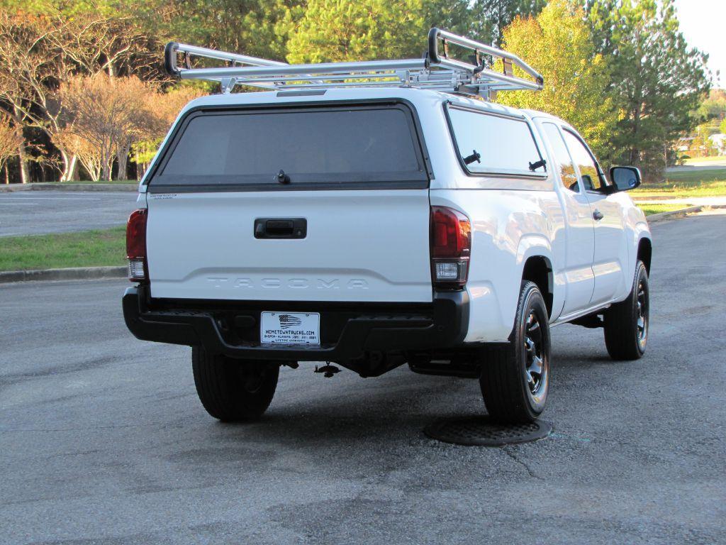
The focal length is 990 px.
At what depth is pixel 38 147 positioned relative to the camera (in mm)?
51219

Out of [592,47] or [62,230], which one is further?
[592,47]

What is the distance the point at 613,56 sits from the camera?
4756 cm

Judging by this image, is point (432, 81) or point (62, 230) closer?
point (432, 81)

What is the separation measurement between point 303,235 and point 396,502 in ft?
4.99

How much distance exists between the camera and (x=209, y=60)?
2055 inches

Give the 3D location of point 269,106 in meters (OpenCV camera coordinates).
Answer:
(-0.53, -0.94, 5.64)

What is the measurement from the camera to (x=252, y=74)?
20.6 feet

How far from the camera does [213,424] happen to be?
6.29 m

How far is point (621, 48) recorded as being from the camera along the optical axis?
46188 mm

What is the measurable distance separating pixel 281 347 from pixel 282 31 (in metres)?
49.1

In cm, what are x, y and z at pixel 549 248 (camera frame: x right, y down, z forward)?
(118, -15, 627)

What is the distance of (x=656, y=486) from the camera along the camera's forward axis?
188 inches

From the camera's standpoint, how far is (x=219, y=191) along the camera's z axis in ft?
17.8

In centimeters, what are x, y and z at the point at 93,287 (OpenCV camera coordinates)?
(-382, 22, 1403)

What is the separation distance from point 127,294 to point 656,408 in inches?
135

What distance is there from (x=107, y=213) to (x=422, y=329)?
2284cm

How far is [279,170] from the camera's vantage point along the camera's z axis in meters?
5.43

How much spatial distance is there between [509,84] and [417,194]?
2.32 metres

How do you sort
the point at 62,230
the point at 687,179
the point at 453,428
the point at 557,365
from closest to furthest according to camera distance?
1. the point at 453,428
2. the point at 557,365
3. the point at 62,230
4. the point at 687,179

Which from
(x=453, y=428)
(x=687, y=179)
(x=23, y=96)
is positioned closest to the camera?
(x=453, y=428)

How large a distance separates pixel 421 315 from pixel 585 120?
28765 millimetres

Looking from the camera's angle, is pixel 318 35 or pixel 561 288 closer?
pixel 561 288
